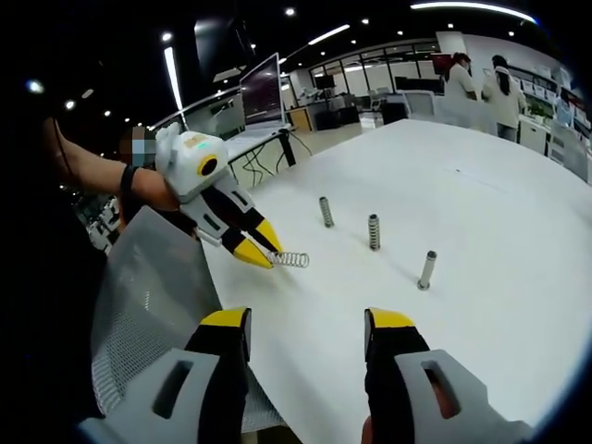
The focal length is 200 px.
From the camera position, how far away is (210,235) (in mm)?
202

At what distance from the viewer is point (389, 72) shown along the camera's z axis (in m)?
3.850

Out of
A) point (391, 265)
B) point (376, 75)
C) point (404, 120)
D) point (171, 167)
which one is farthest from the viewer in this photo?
point (376, 75)

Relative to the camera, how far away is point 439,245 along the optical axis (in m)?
0.240

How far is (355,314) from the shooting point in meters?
0.208

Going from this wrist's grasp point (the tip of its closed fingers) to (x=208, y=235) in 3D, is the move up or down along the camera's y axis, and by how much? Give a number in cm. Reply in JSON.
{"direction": "up", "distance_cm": 5.1}

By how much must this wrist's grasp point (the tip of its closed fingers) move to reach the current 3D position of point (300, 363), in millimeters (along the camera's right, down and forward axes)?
(-8, 89, 50)

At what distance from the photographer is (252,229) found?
0.233 m

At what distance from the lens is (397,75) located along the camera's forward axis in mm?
3820

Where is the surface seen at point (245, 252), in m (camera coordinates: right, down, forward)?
(-0.065, 0.029, 0.212)

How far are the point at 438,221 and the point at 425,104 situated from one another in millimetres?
2180

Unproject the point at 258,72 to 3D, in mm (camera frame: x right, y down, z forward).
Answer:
(-155, -527, 508)

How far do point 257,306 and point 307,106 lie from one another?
206.37 inches

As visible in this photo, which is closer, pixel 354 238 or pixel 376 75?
pixel 354 238

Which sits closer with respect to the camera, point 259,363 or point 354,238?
point 259,363

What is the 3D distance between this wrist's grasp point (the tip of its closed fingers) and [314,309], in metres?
0.112

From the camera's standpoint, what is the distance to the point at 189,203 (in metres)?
0.200

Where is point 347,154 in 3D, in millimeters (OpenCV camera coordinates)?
(148, -240, 621)

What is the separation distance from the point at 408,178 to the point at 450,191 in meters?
0.111

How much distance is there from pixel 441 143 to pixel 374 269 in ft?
2.007

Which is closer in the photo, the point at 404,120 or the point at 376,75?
the point at 404,120

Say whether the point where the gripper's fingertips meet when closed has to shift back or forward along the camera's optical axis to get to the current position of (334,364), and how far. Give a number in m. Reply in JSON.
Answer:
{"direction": "forward", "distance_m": 0.040}

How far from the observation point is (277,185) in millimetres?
568

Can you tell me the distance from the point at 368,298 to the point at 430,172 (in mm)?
373

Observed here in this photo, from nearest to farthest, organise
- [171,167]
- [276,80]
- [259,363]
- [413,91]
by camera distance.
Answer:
[171,167] → [259,363] → [276,80] → [413,91]

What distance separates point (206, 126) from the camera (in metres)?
4.672

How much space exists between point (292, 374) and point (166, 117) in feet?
20.933
